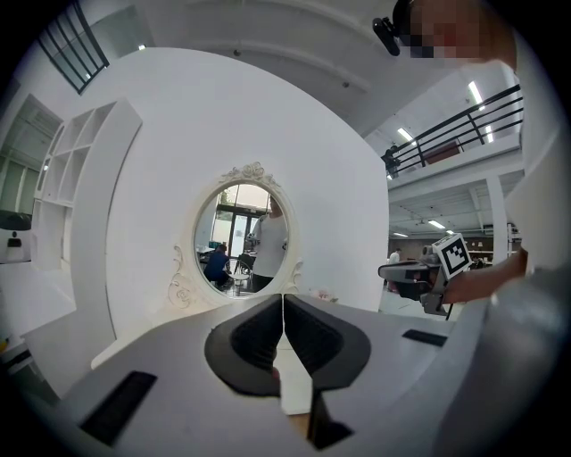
what is distance of point x=268, y=245 to the camera
[A] 406 millimetres [B] 653 millimetres
Answer: B
Tell me how far it is between point x=348, y=140 and point x=357, y=116.
[A] 7772 millimetres [B] 5021 millimetres
Answer: B
camera to point x=357, y=116 distance pls
[A] 7905 millimetres [B] 3733 millimetres
Answer: B
Estimate, in the real 3D scene, the distance from point x=249, y=266 to point x=282, y=111.
[A] 974 millimetres [B] 681 millimetres
Answer: A
Let me check the distance from point x=230, y=151 to point x=268, y=245.
[A] 190 millimetres [B] 524 millimetres [C] 266 millimetres [D] 374 millimetres
Answer: B
